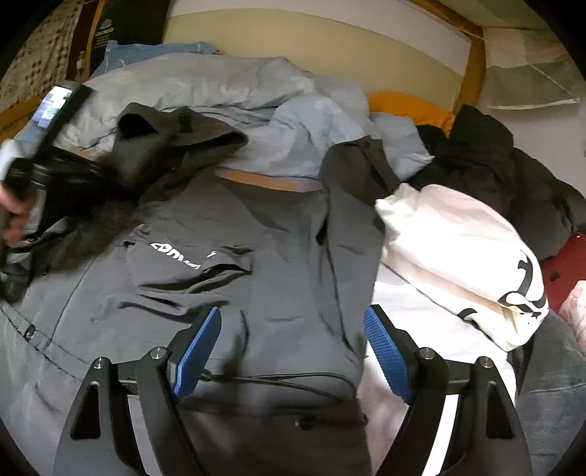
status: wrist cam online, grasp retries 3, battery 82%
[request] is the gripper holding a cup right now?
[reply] No, there's nothing between the gripper fingers.
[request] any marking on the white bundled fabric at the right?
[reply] Yes, it has dark printed lines or shapes near its lower right end.
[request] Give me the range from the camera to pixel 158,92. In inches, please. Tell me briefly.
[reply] Close to 16.8 in.
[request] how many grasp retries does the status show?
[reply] 3 retries
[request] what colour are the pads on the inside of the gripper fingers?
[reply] Blue
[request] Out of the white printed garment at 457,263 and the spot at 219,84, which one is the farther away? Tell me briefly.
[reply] The spot at 219,84 is the more distant one.
